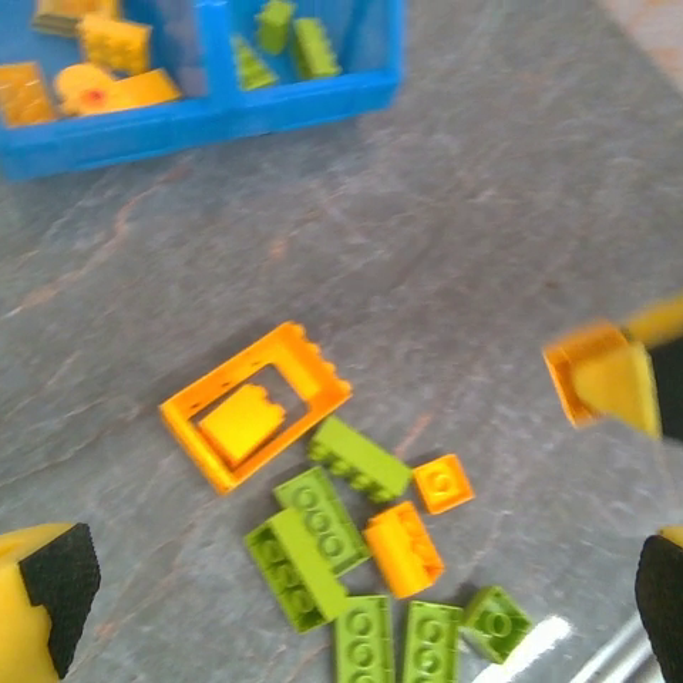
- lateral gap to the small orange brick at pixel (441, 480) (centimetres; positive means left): -5.0
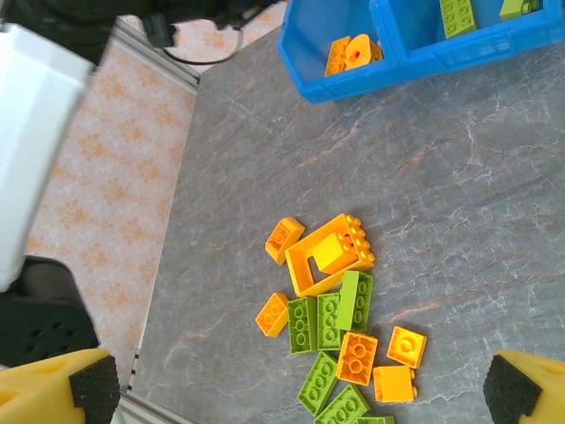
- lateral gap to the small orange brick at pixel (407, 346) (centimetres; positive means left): -10.6
